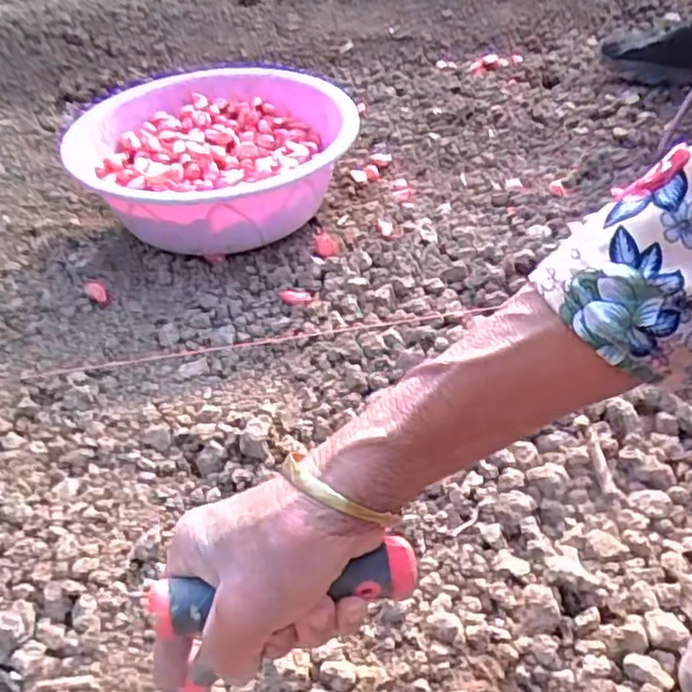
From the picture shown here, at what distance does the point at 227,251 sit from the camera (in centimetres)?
88.5

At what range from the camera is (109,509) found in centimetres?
59.4

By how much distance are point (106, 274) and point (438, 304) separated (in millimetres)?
419

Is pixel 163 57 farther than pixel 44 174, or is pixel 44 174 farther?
pixel 163 57

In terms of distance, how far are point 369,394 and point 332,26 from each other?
1.058m

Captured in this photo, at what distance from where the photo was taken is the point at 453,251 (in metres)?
0.854

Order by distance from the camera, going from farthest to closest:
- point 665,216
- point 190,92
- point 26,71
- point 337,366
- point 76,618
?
point 26,71 → point 190,92 → point 337,366 → point 76,618 → point 665,216

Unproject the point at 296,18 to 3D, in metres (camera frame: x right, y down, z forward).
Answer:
(-0.107, -0.706, 1.462)

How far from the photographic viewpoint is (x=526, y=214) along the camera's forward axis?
909 millimetres

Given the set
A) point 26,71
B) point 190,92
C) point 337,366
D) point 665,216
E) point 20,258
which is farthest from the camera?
point 26,71

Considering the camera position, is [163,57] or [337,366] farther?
[163,57]

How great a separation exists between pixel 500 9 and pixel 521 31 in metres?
0.081

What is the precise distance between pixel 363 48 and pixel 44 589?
4.088ft

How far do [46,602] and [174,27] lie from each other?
1.261 meters

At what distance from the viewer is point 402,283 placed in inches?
31.77

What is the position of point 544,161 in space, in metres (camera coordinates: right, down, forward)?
(0.306, -0.285, 1.047)

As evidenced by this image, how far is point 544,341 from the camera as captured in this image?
27.0 cm

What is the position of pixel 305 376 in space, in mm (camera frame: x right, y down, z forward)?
(-42, 32, 718)

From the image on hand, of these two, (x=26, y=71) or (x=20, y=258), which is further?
(x=26, y=71)

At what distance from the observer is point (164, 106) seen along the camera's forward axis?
1011 mm

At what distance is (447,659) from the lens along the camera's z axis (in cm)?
47.8

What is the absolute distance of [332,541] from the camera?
10.66 inches

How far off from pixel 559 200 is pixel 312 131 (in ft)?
1.189
